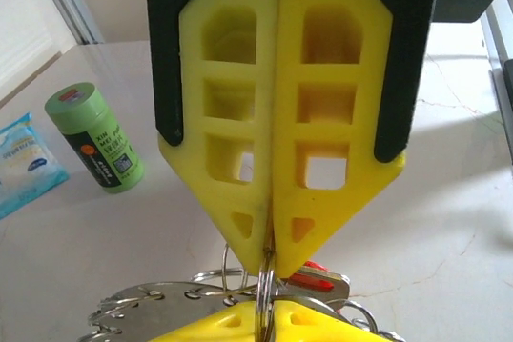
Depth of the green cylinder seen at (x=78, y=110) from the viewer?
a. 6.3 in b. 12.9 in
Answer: b. 12.9 in
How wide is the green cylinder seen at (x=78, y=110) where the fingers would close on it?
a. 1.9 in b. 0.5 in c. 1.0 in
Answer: a. 1.9 in
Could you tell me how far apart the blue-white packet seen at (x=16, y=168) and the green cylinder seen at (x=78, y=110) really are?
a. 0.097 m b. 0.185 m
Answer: b. 0.185 m
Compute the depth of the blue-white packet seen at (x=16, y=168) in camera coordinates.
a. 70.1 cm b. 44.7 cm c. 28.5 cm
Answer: b. 44.7 cm
